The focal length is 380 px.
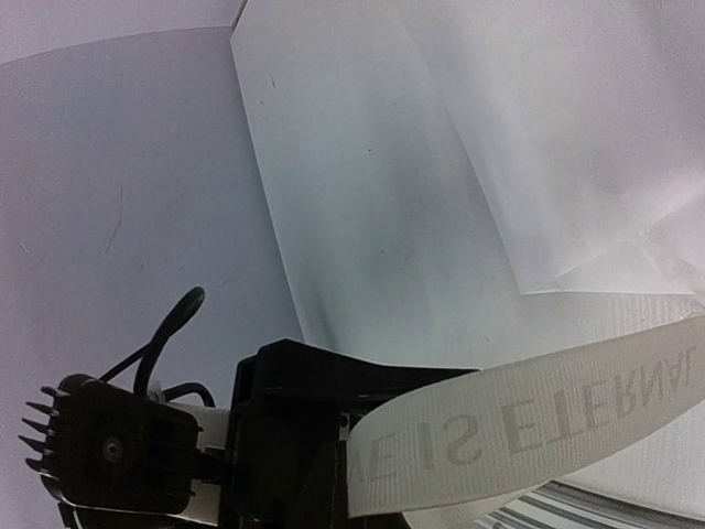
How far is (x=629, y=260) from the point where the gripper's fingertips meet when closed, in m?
0.189

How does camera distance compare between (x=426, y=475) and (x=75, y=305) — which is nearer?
(x=426, y=475)

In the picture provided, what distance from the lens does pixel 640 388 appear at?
61 mm

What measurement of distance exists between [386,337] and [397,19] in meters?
0.345

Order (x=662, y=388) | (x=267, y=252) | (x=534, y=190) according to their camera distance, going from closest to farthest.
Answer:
(x=662, y=388)
(x=534, y=190)
(x=267, y=252)

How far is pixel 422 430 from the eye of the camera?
0.225 feet

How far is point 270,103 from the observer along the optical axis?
0.562m

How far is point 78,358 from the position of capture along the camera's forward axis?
1.698 ft

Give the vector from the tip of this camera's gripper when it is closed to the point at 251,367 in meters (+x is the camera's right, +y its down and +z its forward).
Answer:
(-0.041, -0.008, 0.060)

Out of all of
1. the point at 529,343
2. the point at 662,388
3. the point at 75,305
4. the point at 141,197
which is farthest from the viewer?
the point at 141,197

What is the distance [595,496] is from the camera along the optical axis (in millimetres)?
225

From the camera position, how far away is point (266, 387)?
128 mm

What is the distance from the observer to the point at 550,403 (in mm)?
61

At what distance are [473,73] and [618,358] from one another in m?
0.244

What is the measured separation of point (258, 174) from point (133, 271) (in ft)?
0.959

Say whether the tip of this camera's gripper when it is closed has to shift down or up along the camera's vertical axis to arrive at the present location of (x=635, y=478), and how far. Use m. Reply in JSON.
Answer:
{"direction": "down", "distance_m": 0.108}

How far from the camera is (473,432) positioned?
63 millimetres

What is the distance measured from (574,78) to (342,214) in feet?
1.048

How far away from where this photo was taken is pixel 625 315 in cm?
19.2

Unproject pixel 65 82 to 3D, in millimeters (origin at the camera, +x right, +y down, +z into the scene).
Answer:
(-519, -341, 517)

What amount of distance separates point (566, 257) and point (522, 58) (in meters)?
0.133

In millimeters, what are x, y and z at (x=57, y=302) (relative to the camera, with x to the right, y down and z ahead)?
(-478, 62, 508)

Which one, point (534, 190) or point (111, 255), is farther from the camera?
point (111, 255)

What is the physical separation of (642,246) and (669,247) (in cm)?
1.6

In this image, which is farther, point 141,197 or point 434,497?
point 141,197

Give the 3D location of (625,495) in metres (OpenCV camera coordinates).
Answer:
(0.218, 0.179, 0.201)

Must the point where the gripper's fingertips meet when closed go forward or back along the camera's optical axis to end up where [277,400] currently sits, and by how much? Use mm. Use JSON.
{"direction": "forward", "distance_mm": 30}
